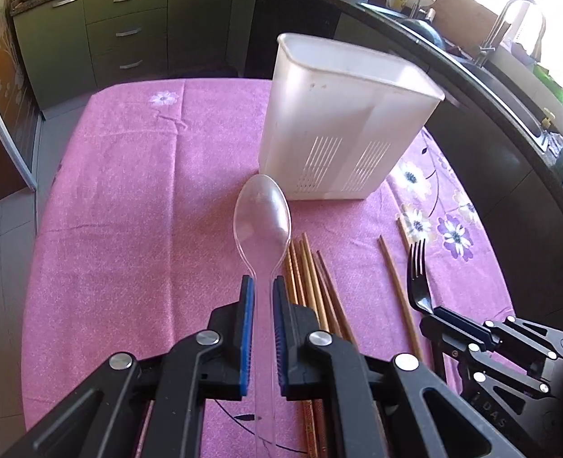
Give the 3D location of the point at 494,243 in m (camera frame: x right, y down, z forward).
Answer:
(0.631, 0.051, 0.639)

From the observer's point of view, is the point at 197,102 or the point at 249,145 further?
the point at 197,102

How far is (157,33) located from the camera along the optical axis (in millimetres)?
1174

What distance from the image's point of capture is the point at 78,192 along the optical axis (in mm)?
242

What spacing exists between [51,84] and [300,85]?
1.709 m

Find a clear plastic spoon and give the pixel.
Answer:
(262,215)

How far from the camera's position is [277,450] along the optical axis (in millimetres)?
170

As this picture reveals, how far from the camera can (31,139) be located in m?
0.958

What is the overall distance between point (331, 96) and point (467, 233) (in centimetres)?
30.5

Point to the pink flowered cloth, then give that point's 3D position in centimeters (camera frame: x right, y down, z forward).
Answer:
(137, 200), at (-14.6, -2.8, 25.6)

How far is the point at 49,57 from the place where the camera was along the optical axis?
86.6 cm

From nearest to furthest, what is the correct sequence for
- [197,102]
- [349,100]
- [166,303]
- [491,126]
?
[349,100], [166,303], [197,102], [491,126]

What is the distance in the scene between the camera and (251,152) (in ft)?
1.054

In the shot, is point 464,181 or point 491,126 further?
point 464,181

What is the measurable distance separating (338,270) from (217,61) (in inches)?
71.64

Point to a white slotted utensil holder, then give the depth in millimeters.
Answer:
(342, 120), 201 millimeters

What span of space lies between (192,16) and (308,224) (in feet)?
5.299

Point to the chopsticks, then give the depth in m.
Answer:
[312, 278], 0.252 m

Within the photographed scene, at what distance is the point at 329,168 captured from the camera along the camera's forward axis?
0.834 ft

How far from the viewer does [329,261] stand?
0.269 meters

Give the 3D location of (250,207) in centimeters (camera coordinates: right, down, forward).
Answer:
(-1.5, -1.1, 13.4)
